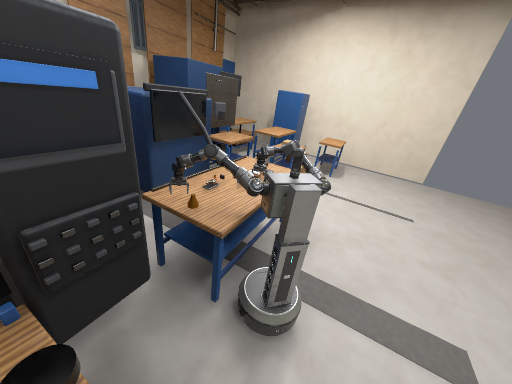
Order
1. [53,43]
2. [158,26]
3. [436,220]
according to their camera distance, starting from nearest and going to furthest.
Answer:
[53,43] → [436,220] → [158,26]

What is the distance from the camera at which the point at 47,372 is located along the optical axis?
639mm

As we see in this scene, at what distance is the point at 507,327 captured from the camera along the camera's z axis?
6.775ft

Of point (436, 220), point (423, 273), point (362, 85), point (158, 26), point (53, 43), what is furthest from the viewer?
point (362, 85)

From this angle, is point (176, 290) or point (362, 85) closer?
point (176, 290)

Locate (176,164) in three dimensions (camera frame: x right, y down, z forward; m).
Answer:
(-0.565, -0.195, 1.461)

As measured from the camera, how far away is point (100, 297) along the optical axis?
44.21 inches

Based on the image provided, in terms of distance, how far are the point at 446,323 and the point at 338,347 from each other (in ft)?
4.05

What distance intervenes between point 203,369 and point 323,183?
1.55 metres

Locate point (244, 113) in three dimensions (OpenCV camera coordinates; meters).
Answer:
(-0.450, -3.070, 8.042)

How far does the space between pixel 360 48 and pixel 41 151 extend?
7264mm

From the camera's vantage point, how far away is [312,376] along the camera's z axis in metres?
1.48

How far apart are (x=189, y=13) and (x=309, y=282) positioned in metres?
7.00

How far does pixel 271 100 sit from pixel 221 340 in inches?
287.93

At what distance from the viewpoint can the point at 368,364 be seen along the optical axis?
1.60m

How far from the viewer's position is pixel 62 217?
0.82 meters

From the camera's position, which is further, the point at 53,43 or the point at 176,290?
the point at 176,290

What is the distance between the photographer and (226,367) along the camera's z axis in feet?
4.79

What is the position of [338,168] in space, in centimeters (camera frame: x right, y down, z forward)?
(253.1, -72.1, 630.8)

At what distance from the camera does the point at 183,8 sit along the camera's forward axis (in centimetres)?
513.8

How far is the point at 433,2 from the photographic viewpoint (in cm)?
478.8

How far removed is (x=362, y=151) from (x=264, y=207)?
6208mm

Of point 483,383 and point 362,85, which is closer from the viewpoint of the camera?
point 483,383
